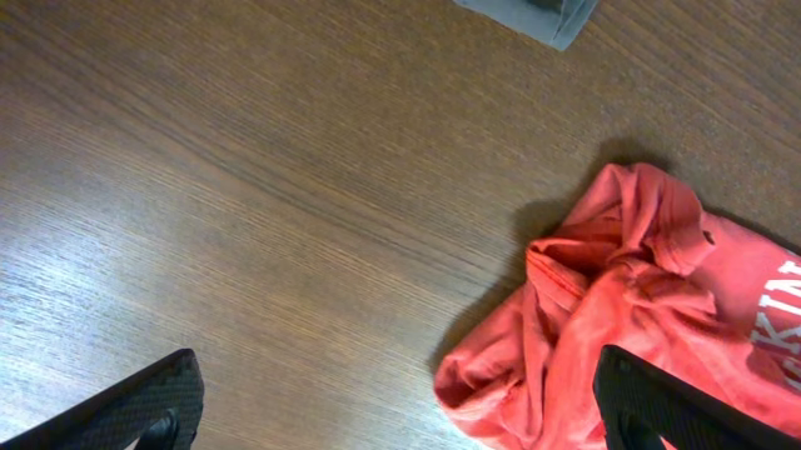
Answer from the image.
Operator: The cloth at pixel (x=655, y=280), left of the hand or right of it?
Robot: Right.
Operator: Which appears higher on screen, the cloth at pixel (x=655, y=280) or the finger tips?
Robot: The cloth at pixel (x=655, y=280).
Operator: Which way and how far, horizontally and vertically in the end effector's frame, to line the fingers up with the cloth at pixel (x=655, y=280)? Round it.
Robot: Right by 15 cm, down by 6 cm.
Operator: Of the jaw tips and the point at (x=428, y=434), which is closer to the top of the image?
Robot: The jaw tips.
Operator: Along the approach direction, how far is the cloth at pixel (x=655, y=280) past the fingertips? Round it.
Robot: 12 cm.
